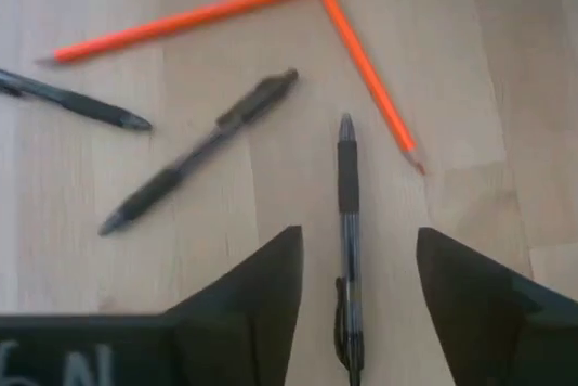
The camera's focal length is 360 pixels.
If the camera image is displayed rotated a half-turn, which side, left or right, would the orange pencil at pixel (x=392, y=116) be on relative to the black pen at pixel (x=8, y=82)?
=> left
Is it false that the orange pencil at pixel (x=392, y=116) sits left of the photo's centre?
=> yes
Which side of the black pen at pixel (x=8, y=82) is its far side from the gripper, left or right, as the camera sees it?
=> left
